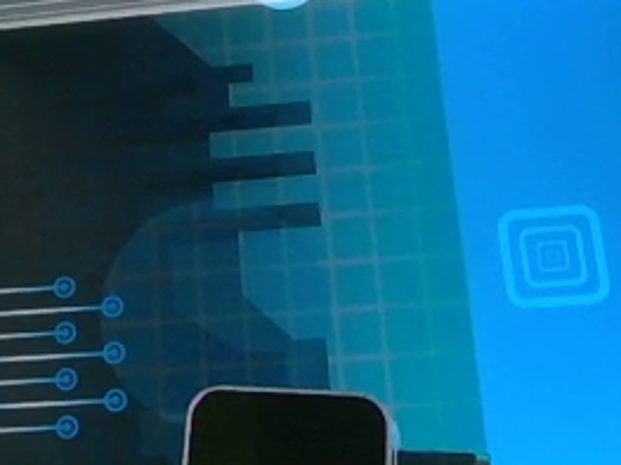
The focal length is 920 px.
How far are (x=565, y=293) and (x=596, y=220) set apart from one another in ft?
0.205

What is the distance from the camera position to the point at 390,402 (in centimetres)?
71.5

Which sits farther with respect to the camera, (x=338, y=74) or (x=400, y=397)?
(x=338, y=74)

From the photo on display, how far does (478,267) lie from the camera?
0.736 metres

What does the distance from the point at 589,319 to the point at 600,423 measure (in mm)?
76

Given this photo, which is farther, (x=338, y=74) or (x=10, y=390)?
(x=338, y=74)

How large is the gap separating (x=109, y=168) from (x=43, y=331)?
0.144 metres

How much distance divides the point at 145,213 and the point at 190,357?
12.3cm

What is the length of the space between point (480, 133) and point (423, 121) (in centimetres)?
4.5

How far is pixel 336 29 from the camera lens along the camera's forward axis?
77.5 cm

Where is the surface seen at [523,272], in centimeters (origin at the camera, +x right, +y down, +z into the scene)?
(16.1, 3.0, 73.4)

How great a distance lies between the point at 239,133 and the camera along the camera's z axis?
2.489ft

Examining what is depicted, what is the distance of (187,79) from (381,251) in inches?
8.49

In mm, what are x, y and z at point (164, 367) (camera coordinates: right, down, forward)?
(-116, 106, 722)

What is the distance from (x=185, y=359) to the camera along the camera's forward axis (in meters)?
0.723

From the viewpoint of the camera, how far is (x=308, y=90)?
0.765m

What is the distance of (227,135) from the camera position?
0.758m

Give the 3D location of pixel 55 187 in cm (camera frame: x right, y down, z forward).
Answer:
(-21.3, -3.7, 75.0)

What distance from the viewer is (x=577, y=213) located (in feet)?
2.438

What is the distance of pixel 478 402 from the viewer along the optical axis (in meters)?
0.715
